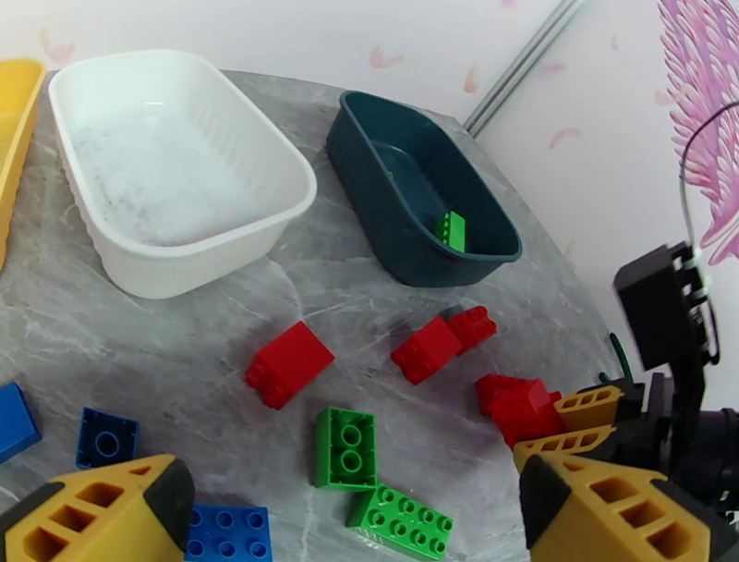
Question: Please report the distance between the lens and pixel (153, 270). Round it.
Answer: roughly 19 centimetres

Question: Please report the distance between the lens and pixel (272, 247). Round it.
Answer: roughly 30 centimetres

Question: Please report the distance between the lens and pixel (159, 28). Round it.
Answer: roughly 33 centimetres

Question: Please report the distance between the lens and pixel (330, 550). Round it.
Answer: roughly 19 centimetres

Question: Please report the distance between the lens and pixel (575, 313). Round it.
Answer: roughly 51 centimetres

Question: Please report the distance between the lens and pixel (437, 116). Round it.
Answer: roughly 69 centimetres

